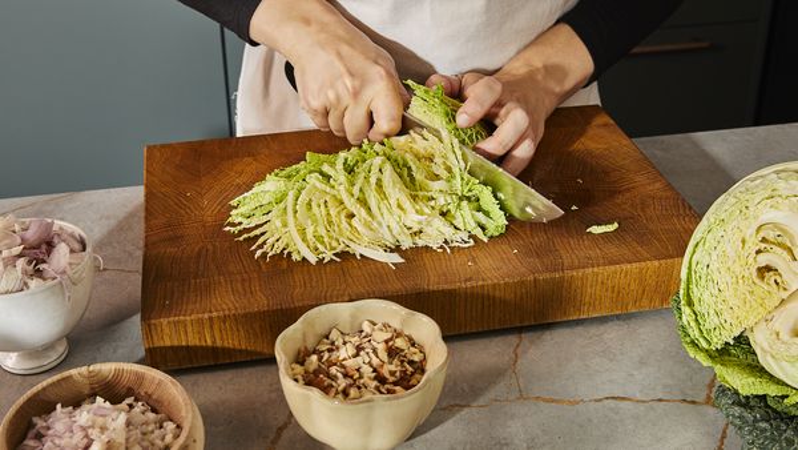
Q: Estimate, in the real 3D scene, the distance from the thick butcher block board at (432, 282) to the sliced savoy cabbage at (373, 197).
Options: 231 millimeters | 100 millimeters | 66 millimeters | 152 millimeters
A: 100 millimeters
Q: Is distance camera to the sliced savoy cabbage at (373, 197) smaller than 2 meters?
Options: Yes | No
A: Yes
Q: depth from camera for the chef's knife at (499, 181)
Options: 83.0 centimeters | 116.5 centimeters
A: 116.5 centimeters
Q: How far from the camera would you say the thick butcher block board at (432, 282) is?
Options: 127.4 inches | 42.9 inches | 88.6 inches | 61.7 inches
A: 42.9 inches
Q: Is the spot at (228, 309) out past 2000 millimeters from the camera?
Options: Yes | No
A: No
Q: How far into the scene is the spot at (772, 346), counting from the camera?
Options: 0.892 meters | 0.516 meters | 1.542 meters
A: 0.892 meters
